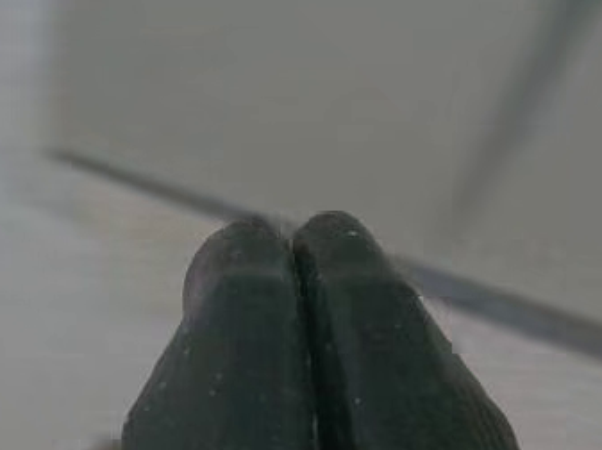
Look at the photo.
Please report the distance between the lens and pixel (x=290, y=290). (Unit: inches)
Somewhere near 3.0 inches.
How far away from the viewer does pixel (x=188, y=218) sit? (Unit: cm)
Around 26.1 centimetres.
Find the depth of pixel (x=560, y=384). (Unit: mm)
Estimated at 224 millimetres.
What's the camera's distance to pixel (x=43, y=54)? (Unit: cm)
The camera is 26.3 centimetres from pixel (x=43, y=54).
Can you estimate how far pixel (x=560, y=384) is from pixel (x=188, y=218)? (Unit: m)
About 0.130 metres.
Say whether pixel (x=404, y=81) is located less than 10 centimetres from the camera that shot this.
no
